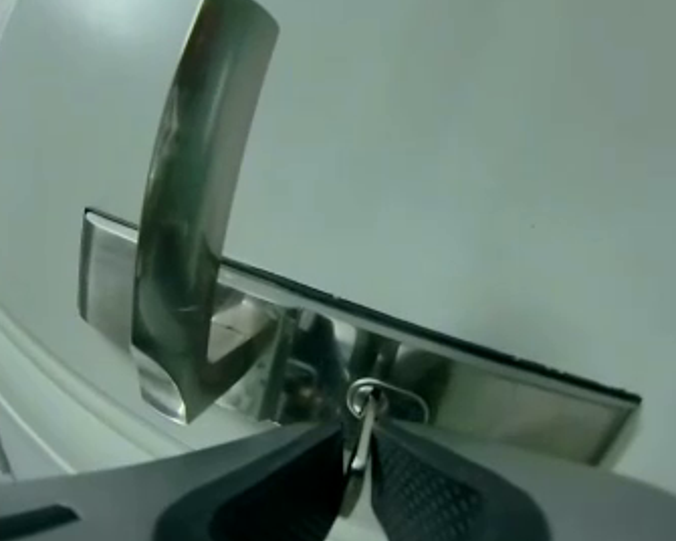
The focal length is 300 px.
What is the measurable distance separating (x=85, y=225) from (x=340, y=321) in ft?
0.547

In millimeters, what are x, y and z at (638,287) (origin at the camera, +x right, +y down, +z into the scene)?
(136, 8, 102)

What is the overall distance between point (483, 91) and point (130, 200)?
0.187m

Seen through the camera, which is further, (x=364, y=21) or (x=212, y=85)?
(x=364, y=21)

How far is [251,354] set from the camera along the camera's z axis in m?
0.126

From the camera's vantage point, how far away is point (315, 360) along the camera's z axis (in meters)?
0.130

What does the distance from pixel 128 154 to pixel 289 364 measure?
148mm

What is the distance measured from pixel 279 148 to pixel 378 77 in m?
0.053

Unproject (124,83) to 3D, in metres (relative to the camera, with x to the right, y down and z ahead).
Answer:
(-0.130, -0.112, 0.148)

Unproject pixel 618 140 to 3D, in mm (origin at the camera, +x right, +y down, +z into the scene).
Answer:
(121, -58, 96)

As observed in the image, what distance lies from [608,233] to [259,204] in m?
0.156

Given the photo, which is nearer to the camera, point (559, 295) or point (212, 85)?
point (212, 85)

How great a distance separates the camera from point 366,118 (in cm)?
12.0

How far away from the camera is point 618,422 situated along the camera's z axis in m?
0.107

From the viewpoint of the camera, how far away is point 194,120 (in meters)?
0.068

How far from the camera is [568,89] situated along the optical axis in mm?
99

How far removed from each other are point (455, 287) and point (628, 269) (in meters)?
0.083

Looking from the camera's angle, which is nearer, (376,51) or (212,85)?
(212,85)

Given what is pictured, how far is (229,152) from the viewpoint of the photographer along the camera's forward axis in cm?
7.9

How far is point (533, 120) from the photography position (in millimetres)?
105

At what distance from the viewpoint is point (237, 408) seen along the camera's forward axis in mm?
141
